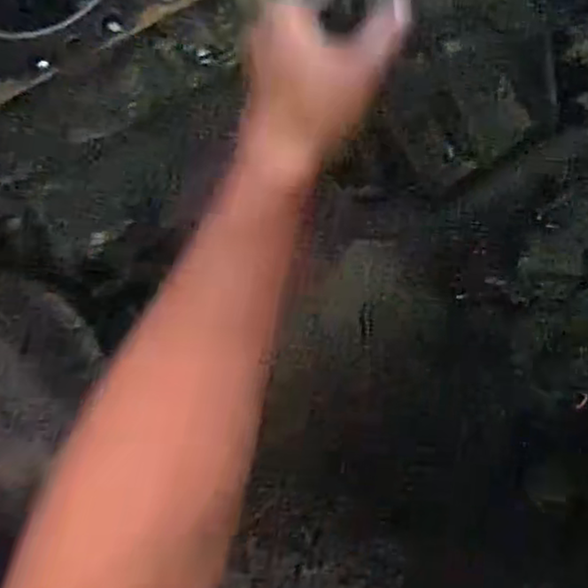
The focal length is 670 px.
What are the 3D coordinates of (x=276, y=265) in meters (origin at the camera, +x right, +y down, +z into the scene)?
(-0.004, -0.018, 0.336)

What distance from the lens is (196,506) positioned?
1.055 ft

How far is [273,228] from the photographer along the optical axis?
331 mm

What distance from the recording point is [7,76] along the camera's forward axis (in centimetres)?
53.8

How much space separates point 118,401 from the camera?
1.049 feet

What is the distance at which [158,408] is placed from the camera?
321mm

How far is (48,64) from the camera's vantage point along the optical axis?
21.08 inches

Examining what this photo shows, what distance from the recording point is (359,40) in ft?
1.11

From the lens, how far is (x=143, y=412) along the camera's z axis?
319mm

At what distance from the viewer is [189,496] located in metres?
0.32

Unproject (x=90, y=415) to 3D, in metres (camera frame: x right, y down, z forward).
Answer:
(-0.077, 0.045, 0.321)

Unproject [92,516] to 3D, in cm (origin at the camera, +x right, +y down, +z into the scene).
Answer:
(-7.0, 8.0, 30.5)
